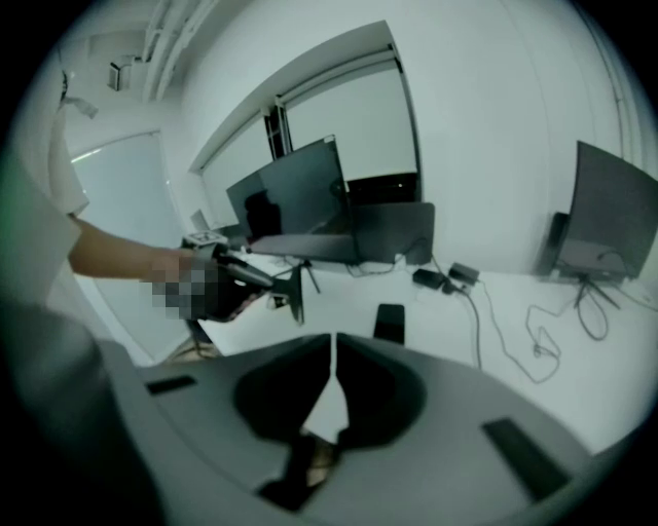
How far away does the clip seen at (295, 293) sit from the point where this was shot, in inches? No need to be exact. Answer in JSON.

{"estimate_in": 10}

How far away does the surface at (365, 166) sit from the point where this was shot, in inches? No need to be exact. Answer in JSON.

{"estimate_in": 28}

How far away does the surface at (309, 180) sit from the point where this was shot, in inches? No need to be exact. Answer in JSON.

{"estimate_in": 15}

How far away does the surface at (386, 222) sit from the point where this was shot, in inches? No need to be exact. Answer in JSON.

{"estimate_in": 21}

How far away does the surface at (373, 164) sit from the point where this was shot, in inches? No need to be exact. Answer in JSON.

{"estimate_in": 27}

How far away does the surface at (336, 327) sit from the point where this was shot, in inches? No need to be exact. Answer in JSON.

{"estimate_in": 16}

